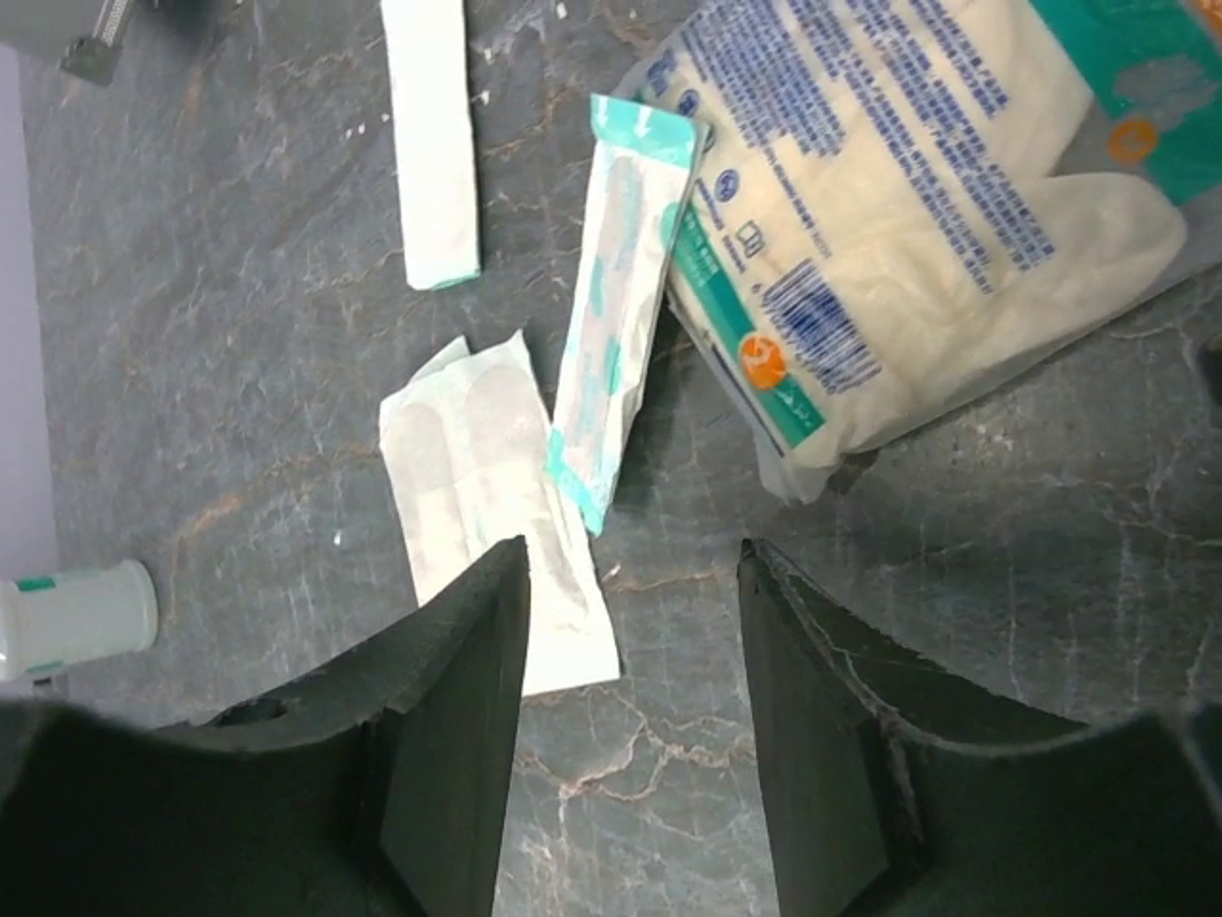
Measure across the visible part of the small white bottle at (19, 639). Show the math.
Actual size ≈ 4.3 cm
Endpoints: (10, 581), (25, 675)
Apparent size = √((25 − 10)² + (675 − 581)²) = 95 px
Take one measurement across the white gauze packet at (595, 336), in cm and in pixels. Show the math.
Actual size ≈ 8.7 cm
Endpoints: (560, 487), (650, 108)
Apparent size = √((650 − 560)² + (487 − 108)²) = 390 px
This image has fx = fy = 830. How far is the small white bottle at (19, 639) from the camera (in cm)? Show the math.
Distance = focal length × actual size ÷ apparent size = 830 × 4.3 ÷ 95 = 37.6 cm
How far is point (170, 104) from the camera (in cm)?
34.8
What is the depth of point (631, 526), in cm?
18.8
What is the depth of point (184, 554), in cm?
37.9
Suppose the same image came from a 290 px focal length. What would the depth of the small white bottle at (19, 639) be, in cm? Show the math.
Distance = focal length × actual size ÷ apparent size = 290 × 4.3 ÷ 95 = 13.1 cm
